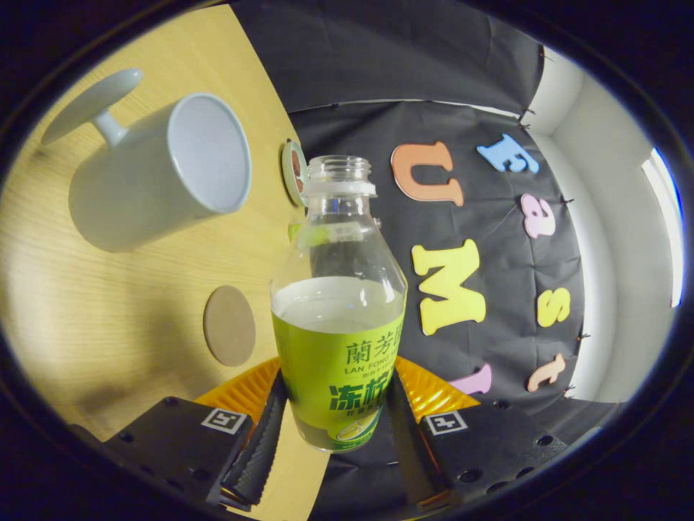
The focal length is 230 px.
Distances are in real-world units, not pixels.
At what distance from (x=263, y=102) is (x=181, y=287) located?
1.943 feet

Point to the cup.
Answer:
(160, 170)

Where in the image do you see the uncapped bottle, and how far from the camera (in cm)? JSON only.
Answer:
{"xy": [337, 304], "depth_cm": 8.6}

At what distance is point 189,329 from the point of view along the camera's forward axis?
18.2 centimetres

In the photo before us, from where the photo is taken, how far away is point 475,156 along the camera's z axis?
0.818 m

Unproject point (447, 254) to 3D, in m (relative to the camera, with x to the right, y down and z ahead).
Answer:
(0.353, -0.026, 0.763)

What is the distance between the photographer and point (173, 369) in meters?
0.139

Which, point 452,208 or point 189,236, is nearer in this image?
point 189,236

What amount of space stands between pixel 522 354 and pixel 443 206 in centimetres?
77.7

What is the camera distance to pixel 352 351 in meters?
0.086

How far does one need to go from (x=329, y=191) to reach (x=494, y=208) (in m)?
0.958

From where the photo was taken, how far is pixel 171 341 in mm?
151

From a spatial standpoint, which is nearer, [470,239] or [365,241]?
[365,241]

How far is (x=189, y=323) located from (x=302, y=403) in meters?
0.159

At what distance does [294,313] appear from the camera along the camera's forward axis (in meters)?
0.088

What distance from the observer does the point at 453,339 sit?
71.8 cm

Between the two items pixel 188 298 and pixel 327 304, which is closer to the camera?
pixel 327 304

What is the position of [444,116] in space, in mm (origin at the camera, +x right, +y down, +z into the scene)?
(472, -791, 824)

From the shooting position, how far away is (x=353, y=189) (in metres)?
0.095
